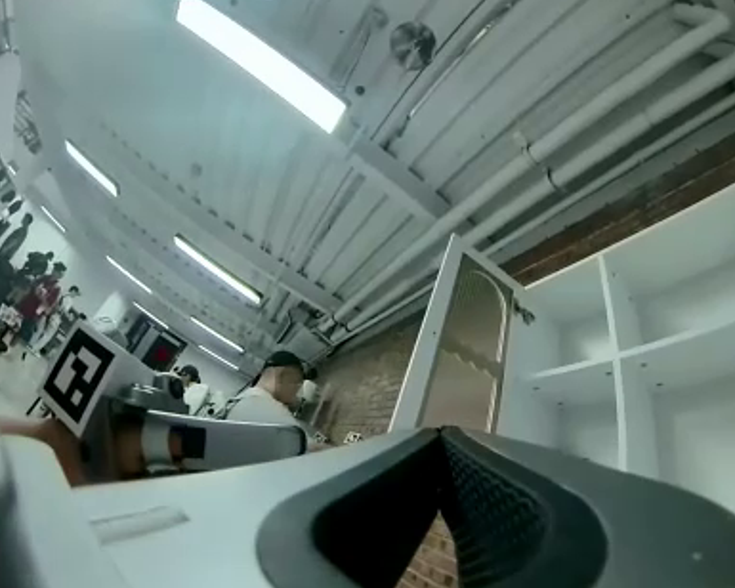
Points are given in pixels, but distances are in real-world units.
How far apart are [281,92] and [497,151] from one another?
1203 mm

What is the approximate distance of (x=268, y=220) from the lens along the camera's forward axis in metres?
2.812

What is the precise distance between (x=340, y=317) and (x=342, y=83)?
196.0 centimetres

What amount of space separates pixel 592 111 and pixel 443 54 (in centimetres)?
80.5

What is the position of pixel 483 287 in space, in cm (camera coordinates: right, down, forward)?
(31.7, -1.9, 74.5)

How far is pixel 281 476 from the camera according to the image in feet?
0.239

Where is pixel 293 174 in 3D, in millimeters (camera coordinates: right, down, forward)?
(-610, -924, 2231)

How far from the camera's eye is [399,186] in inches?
66.17

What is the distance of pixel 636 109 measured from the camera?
818 millimetres

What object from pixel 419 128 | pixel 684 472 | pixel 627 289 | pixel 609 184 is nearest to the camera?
pixel 684 472

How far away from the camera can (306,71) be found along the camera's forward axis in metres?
1.197

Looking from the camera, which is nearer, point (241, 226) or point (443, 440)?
point (443, 440)

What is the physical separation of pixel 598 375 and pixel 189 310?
6.317 metres

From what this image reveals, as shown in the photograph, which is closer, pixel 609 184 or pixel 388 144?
pixel 609 184

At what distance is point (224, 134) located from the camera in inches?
85.38

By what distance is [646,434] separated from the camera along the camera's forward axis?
0.386 m

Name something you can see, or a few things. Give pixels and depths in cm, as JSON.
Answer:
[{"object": "door", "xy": [464, 348], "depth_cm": 63.7}]

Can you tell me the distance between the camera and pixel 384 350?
2.467m
